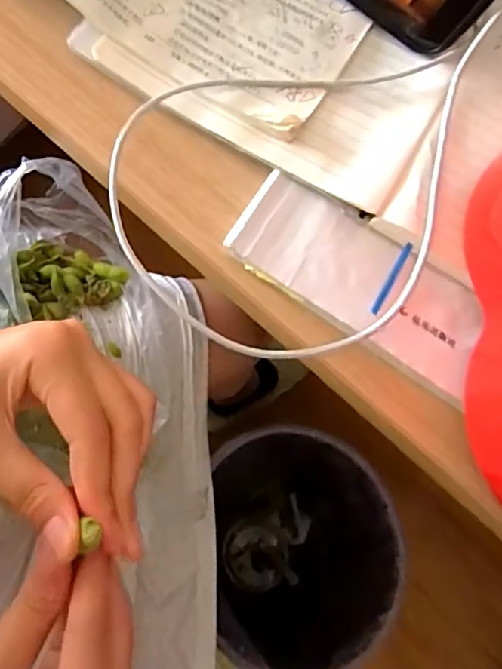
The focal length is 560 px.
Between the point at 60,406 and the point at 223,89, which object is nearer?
the point at 60,406

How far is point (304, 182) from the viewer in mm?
298

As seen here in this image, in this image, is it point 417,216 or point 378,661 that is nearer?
point 417,216

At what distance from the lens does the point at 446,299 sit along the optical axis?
1.031 ft

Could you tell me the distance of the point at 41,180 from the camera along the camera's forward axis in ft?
1.354

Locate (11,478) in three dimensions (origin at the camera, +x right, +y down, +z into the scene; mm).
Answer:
(-93, 53, 220)

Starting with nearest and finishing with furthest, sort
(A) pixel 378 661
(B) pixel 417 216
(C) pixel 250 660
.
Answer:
(B) pixel 417 216 < (C) pixel 250 660 < (A) pixel 378 661

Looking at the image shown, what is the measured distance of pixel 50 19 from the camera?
0.938ft

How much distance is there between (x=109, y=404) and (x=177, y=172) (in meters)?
0.133

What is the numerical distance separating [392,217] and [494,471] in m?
0.128

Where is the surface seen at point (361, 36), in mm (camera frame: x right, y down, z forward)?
(65, -177, 316)

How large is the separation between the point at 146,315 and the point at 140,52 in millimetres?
235

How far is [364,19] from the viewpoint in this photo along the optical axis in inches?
12.54

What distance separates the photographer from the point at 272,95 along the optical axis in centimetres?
30.2

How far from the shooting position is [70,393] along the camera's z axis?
226mm

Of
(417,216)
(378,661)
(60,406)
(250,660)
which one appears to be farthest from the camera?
(378,661)

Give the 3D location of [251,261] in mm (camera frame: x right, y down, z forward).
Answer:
(0, -40, 289)

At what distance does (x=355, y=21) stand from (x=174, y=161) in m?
0.141

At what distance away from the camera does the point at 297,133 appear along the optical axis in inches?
11.79

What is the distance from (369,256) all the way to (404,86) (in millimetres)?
103

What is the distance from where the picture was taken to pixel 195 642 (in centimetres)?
52.4

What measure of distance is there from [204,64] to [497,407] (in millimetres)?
231

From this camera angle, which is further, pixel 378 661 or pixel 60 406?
pixel 378 661
